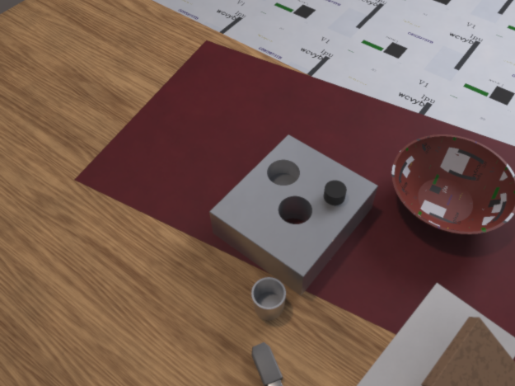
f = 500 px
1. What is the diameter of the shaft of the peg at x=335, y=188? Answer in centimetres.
about 2 cm
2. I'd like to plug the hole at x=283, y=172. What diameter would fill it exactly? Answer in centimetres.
about 4 cm
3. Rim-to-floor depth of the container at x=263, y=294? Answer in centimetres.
about 3 cm
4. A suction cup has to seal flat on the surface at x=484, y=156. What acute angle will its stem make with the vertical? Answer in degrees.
about 55°
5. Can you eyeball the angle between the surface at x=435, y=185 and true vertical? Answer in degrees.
about 90°
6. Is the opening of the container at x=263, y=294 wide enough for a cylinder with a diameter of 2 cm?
yes
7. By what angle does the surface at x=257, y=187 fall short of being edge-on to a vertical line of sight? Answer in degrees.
about 90°
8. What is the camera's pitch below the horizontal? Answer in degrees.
about 54°
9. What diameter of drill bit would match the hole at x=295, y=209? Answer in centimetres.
about 3 cm
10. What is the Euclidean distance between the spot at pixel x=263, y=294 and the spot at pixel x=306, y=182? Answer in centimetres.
about 12 cm
